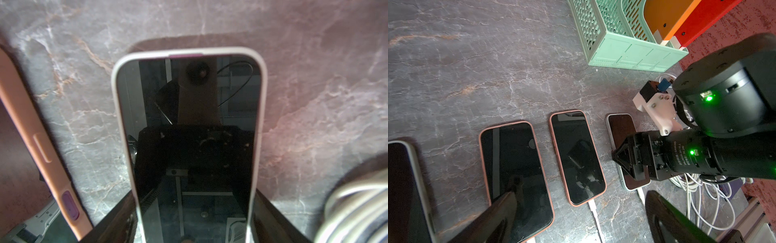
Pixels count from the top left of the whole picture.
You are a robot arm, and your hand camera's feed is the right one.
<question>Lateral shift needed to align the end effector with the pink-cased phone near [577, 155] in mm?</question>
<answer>Left: 6 mm.</answer>
